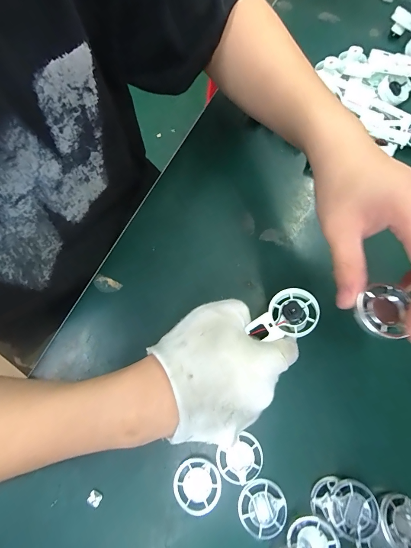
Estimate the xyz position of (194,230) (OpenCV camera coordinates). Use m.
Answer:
(-0.013, -0.051, 0.353)

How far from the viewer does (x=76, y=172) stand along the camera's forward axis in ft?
1.132

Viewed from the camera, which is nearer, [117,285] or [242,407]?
[242,407]

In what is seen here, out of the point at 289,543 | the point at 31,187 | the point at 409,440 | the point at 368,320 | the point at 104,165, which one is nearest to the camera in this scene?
the point at 368,320

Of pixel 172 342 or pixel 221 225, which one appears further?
pixel 221 225

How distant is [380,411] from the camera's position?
28.6cm

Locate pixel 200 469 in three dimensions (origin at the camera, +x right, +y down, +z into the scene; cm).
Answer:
(-0.5, 16.7, 25.7)

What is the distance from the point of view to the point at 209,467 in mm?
259

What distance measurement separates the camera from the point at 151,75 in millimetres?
337

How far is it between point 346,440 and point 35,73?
16.49 inches

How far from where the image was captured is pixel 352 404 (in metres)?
0.293

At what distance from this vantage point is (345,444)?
281 millimetres

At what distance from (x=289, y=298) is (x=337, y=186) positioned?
97 mm

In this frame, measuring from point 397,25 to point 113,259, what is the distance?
56.0 centimetres

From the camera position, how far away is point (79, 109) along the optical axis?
294mm

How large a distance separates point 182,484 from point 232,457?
1.85 inches

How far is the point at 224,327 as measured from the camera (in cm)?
22.4

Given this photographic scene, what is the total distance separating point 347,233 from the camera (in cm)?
21.1

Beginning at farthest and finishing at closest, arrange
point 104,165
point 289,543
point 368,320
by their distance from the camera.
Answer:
point 104,165
point 289,543
point 368,320

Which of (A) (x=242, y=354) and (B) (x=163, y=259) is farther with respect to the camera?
(B) (x=163, y=259)

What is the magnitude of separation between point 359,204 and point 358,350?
17.1 cm

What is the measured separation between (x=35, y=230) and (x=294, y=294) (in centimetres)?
28.4

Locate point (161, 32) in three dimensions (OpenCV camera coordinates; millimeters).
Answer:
(-41, -228, 284)
